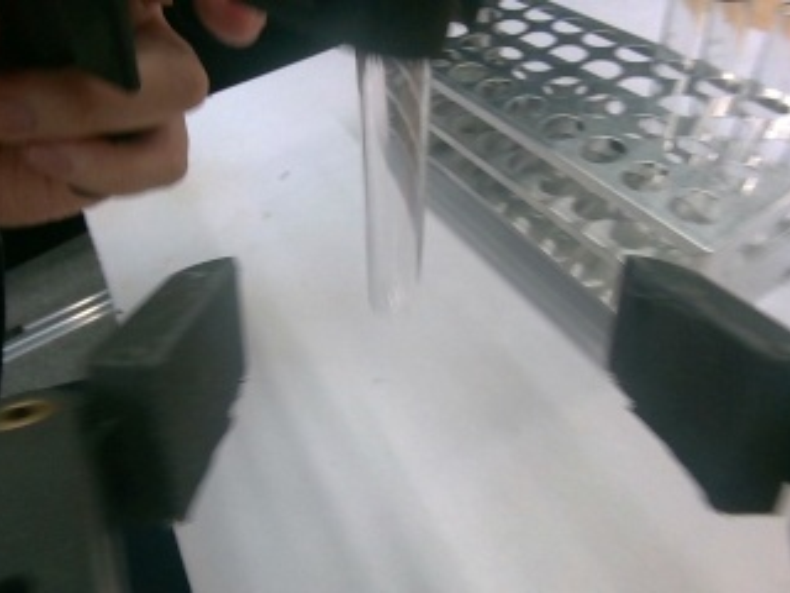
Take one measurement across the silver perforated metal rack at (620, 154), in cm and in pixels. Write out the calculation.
Real size ≈ 12.1 cm
Edges: (585, 298), (676, 60)
Size in pixels = √((676 − 585)² + (298 − 60)²) = 255 px
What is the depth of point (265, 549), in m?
0.210
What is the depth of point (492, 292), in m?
0.276
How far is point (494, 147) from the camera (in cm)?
27.1
